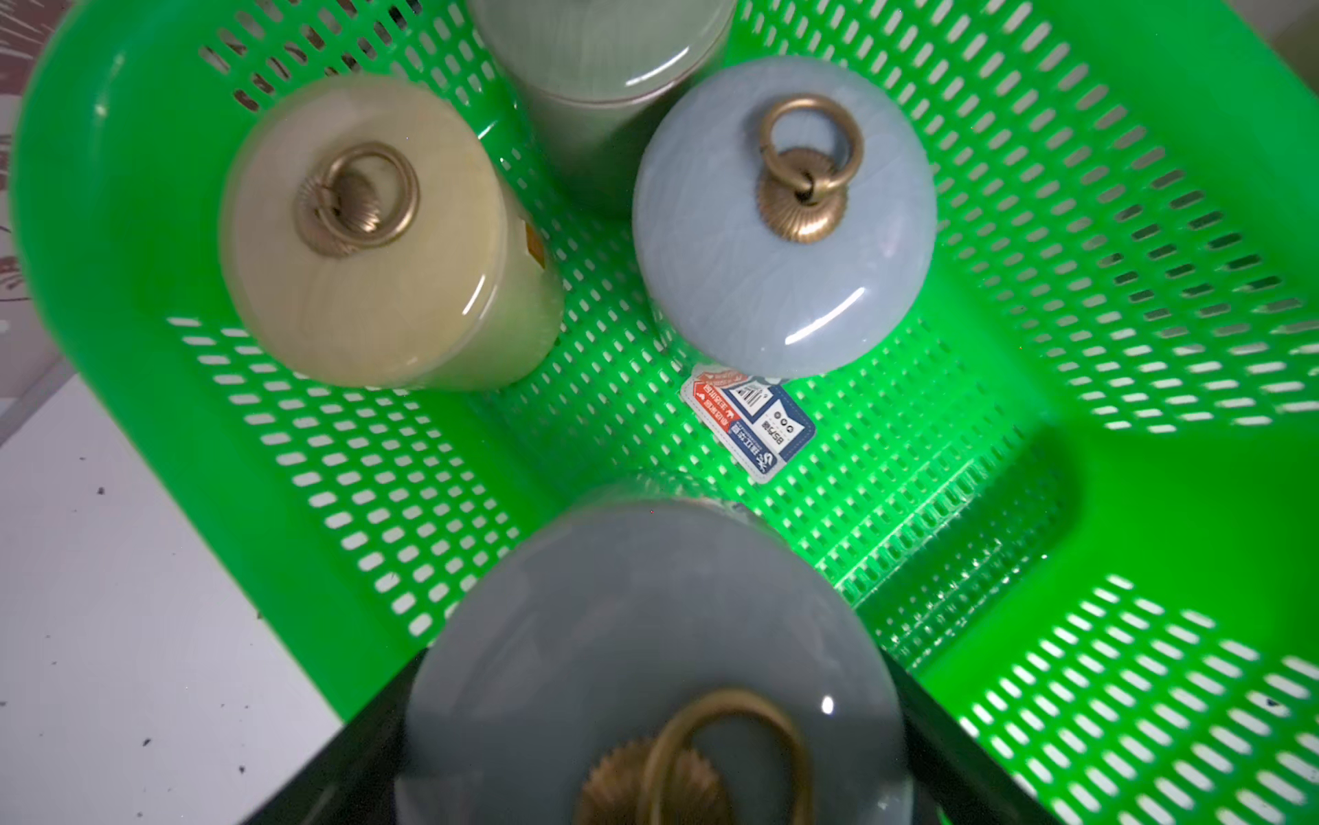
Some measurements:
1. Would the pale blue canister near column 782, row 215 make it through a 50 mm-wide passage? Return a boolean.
False
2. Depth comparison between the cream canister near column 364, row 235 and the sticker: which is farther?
The sticker
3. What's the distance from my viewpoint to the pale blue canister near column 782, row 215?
109 mm
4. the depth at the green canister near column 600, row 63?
123 mm
